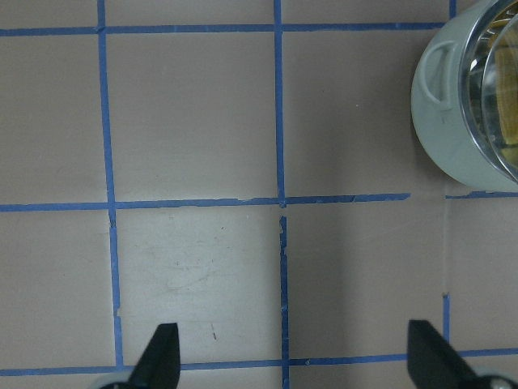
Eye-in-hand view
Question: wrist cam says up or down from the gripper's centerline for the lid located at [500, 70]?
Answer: up

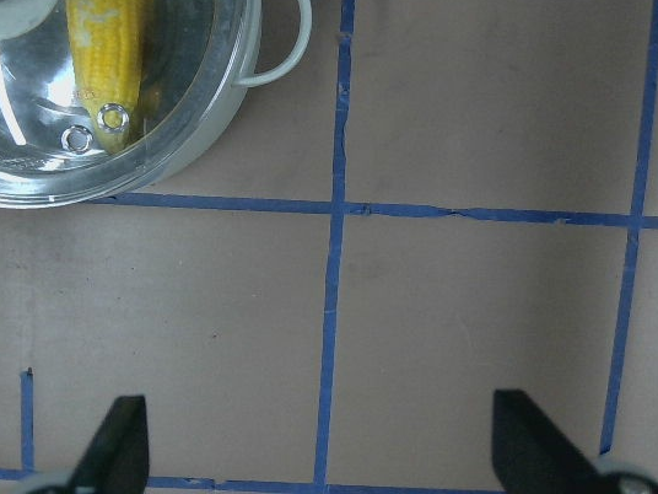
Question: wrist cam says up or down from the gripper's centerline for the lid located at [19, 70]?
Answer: up

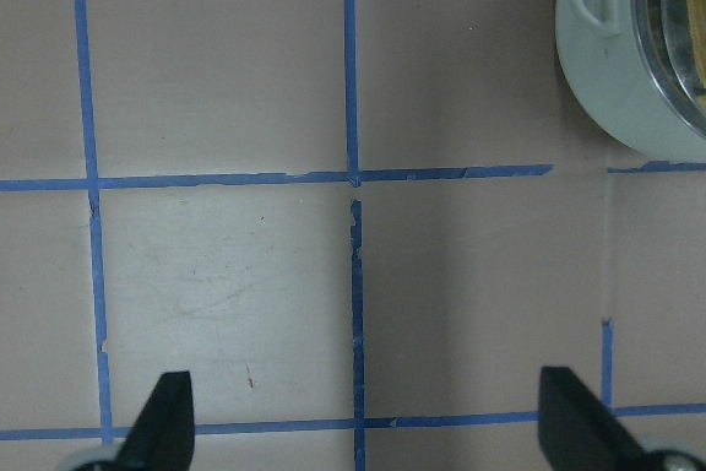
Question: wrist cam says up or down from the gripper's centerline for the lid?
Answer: up

